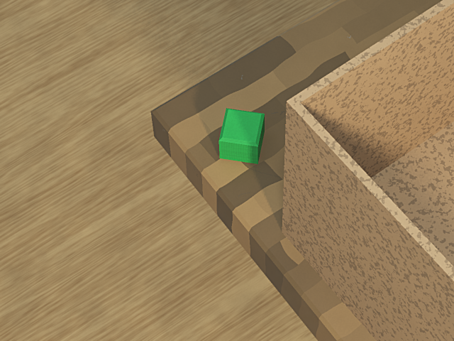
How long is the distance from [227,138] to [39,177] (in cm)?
104.5

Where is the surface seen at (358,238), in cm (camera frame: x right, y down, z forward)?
(5.8, 3.0, 55.8)

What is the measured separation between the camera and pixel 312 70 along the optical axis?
2.275ft

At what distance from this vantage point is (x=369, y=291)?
0.58 metres

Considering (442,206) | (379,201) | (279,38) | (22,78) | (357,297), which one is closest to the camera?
(379,201)

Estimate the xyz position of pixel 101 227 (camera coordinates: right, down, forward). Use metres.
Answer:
(-0.160, 0.073, 1.625)

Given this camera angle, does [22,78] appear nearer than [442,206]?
No

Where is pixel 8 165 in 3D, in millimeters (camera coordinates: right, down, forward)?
(-288, -7, 1675)

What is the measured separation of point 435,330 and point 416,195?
122mm

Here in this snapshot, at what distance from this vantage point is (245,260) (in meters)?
1.60

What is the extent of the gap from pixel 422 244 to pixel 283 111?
0.19 m

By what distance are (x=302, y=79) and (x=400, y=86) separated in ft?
0.34

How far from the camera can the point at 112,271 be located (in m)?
1.59

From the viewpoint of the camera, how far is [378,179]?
65.5 cm

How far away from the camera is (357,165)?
52.4 centimetres

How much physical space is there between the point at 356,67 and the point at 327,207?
6.5cm

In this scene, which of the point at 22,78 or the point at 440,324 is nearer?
the point at 440,324

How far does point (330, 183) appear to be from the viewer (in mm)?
550

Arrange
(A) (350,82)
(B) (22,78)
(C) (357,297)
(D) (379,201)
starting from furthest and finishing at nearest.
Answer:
1. (B) (22,78)
2. (C) (357,297)
3. (A) (350,82)
4. (D) (379,201)

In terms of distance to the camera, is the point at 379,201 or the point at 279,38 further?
the point at 279,38

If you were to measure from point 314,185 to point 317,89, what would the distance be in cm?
4.8

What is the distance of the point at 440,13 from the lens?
0.56m

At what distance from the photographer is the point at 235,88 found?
68.9 cm
